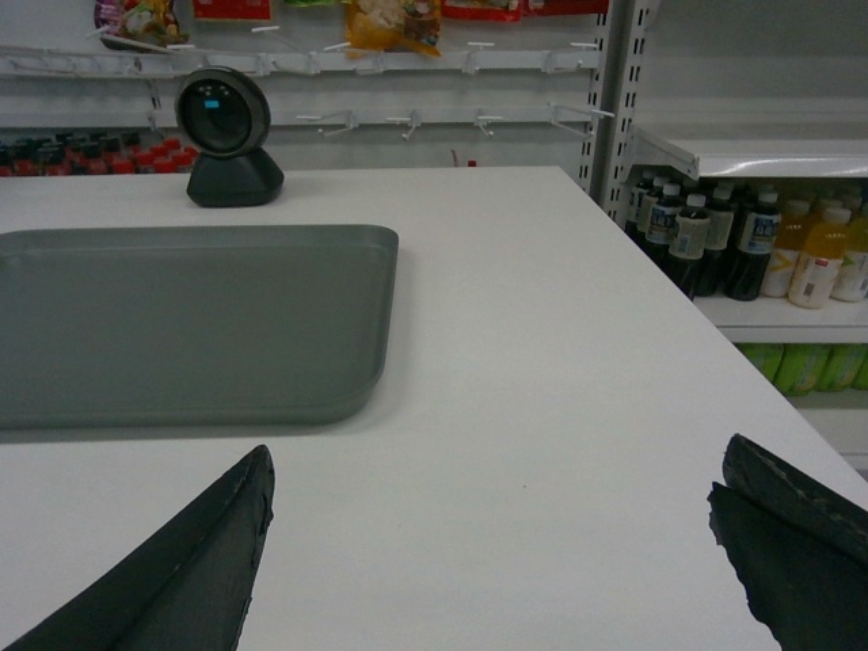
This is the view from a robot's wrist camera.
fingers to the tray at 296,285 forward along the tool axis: 0.30m
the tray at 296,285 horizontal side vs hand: left
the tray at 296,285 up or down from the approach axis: down
